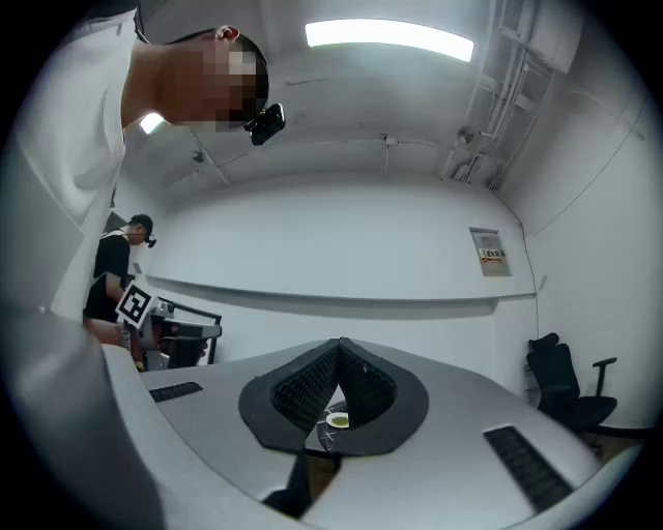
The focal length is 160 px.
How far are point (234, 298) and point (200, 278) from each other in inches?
20.70

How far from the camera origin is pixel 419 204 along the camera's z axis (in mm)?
1562

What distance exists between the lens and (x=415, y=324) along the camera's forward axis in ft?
3.979

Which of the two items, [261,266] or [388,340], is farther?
[261,266]

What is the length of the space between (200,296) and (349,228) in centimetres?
200.3

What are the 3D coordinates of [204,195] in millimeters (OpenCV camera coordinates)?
(-2453, -1267, 2255)

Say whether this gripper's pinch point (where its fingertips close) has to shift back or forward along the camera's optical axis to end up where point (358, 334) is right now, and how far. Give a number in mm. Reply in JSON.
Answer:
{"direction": "forward", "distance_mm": 1138}

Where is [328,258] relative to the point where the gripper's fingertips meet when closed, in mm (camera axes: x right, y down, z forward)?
(-63, -98, 1294)

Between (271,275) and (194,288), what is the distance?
4.397 feet

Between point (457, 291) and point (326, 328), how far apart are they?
1181 millimetres

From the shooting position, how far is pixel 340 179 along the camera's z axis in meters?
1.848

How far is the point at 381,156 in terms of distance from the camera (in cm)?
166.5

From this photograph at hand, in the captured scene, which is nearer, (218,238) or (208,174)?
(218,238)

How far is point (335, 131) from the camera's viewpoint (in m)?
1.480

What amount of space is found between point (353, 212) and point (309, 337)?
1299 millimetres

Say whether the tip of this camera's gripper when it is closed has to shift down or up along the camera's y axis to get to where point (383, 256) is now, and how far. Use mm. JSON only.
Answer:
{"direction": "up", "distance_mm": 115}

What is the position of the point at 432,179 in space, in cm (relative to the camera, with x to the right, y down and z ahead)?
(126.0, -110.2, 172.3)

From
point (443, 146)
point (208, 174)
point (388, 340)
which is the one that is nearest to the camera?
point (388, 340)

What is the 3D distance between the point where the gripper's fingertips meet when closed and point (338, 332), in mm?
1288

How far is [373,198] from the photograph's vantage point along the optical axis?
1.652 meters

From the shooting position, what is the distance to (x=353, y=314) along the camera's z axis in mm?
1321

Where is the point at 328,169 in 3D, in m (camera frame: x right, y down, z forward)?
(-0.104, -1.263, 1.910)

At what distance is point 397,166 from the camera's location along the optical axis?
1.780 m

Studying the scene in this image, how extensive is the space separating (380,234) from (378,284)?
494 mm

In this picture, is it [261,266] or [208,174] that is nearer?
[261,266]

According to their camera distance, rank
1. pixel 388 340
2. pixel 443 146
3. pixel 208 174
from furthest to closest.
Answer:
1. pixel 208 174
2. pixel 443 146
3. pixel 388 340

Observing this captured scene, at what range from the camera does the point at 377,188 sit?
1.710 m
